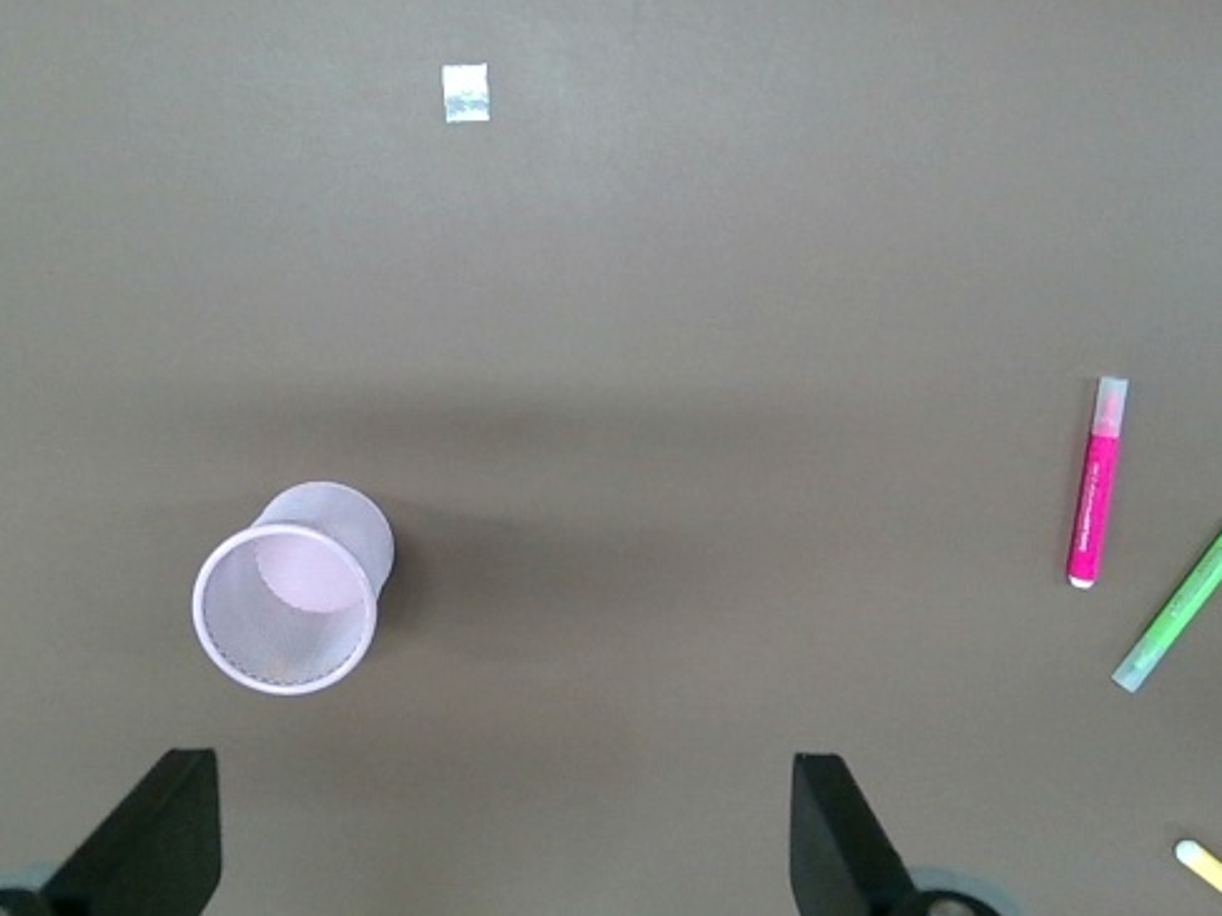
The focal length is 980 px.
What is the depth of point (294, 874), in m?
0.625
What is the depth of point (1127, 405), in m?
0.589
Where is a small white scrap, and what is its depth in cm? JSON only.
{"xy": [465, 81], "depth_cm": 53.3}
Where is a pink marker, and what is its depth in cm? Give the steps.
Position in the image: (1090, 535)
Edges: (1080, 585), (1115, 377)
Span in the image = √((1115 - 1080)² + (585 - 377)²) = 211 px
Physical span ≈ 13.0 cm
Distance from the camera = focal length × physical span / span in the image = 980 × 13.0 / 211 = 60.4 cm
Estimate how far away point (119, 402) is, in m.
0.559
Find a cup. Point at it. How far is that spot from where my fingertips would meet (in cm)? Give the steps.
Where the fingertips would meet: pixel (508, 775), depth ≈ 16.4 cm
Cup: pixel (287, 596), depth ≈ 57.9 cm
Forward = object depth - fingertip depth = 57.9 - 16.4 = 41.5 cm
Right of the fingertips ≈ -15.8 cm
Down from the fingertips ≈ 5.0 cm
Straight-line distance = √(forward² + right² + down²) = √(41.5² + (-15.8)² + 5.0²) = 44.7 cm
